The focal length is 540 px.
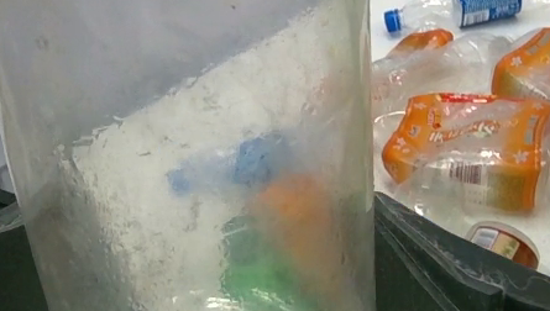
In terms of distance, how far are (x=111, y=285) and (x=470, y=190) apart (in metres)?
0.457

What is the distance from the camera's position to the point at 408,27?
0.761m

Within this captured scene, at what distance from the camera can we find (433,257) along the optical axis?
0.333 feet

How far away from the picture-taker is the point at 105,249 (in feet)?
0.311

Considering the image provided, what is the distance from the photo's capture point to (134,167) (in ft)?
0.292

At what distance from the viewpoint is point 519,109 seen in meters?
0.530

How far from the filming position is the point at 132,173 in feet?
0.294

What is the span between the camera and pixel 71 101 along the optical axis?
8.5cm

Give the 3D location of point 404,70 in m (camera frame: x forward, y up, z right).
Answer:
(0.639, 0.099, 0.150)

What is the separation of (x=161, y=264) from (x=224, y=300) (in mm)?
14

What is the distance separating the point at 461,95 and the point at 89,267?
0.541 meters

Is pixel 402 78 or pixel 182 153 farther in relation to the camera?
pixel 402 78

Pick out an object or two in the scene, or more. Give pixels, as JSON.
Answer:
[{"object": "clear bottle", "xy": [188, 148]}]

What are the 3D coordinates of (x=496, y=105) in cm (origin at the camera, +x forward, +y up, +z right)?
(54.8, 5.0, 21.7)

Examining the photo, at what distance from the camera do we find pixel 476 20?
2.416 feet

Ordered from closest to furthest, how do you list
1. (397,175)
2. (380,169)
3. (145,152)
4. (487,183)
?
(145,152)
(487,183)
(397,175)
(380,169)
